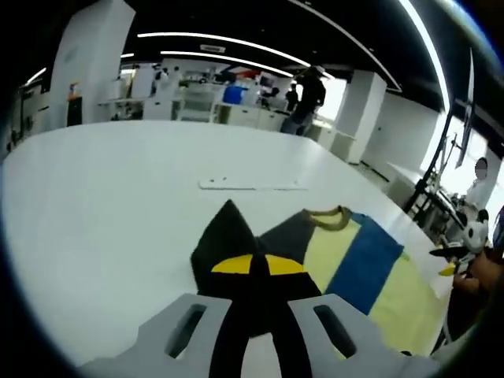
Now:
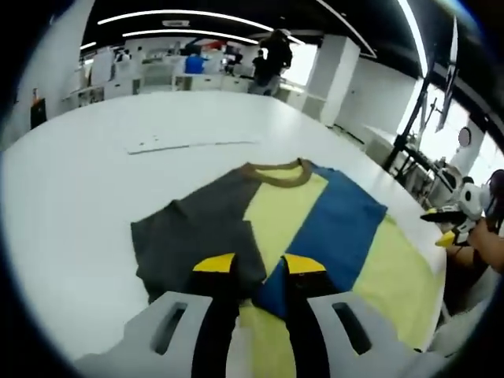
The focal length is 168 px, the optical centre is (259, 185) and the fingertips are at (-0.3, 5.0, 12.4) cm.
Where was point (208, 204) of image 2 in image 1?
[279, 241]
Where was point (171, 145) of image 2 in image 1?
[239, 186]
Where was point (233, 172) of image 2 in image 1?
[295, 217]
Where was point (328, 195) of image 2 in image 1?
[361, 237]
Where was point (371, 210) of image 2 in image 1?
[391, 249]
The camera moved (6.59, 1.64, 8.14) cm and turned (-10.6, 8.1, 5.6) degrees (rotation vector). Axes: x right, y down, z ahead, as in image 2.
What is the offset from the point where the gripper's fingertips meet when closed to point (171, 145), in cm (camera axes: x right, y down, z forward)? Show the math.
Match in image 1: (239, 186)
Lens distortion: too large to triangulate
Depth by eye ≈ 28.3 cm
Right of the camera ≈ -16.8 cm
Down from the camera ≈ -7.8 cm
Offset = (right, down, depth) − fingertips = (-16.8, -7.8, 28.3) − (-0.3, 5.0, 12.4) = (-16.5, -12.8, 15.9) cm
Would the fingertips close on that exact spot? no
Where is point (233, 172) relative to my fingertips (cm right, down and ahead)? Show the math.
Match in image 1: (295, 217)
Lens distortion: small
With the camera's turn undone = (295, 217) rotated by (10.6, -8.1, -5.6) degrees = (272, 183)
Disparity in x = 272 − 233 = 39 px
Pixels from centre = 272 − 259 = 13 px
Depth = (focal length × move right − pixels from centre × move ahead) / disparity = (168 × 6.59 − 13 × 8.14) / 39 = (1107.12 − 105.82) / 39 = 1001.3 / 39 = 25.7 cm
Right of the camera = (x − centre x) × depth / focal length = (233 − 259) × 25.7 / 168 = -4.0 cm
Down from the camera = (y − centre y) × depth / focal length = (172 − 185) × 25.7 / 168 = -2.0 cm
Offset = (right, down, depth) − fingertips = (-4.0, -2.0, 25.7) − (-0.3, 5.0, 12.4) = (-3.7, -7.0, 13.3) cm
Would the fingertips close on that exact spot? no
